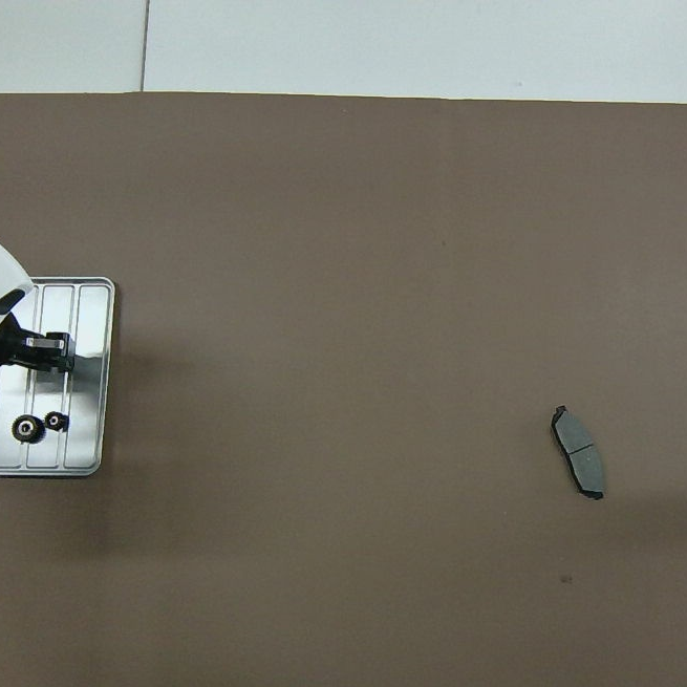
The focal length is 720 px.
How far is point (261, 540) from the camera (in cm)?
85.3
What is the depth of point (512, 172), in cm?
92.3
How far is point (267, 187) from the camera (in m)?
0.92
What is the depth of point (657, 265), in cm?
90.0
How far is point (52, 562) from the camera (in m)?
0.84
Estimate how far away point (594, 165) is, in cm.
92.2
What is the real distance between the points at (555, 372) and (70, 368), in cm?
58.5
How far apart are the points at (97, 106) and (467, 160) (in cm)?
48.4
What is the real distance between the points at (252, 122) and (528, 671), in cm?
76.0
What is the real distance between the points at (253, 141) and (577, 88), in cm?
42.6
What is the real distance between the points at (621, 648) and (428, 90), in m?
0.73
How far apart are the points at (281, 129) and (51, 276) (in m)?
0.34
